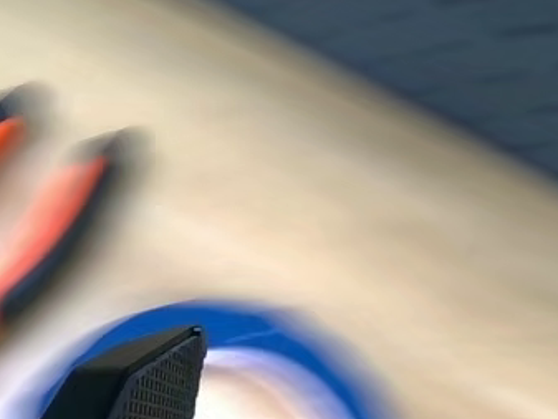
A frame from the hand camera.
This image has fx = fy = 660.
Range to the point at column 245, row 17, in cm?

30.4 cm

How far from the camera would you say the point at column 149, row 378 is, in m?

0.081 m

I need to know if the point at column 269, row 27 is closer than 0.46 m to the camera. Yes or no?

yes

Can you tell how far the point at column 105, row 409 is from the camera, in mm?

70 mm

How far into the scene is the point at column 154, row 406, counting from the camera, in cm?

8.1 cm

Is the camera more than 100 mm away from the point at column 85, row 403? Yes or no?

no

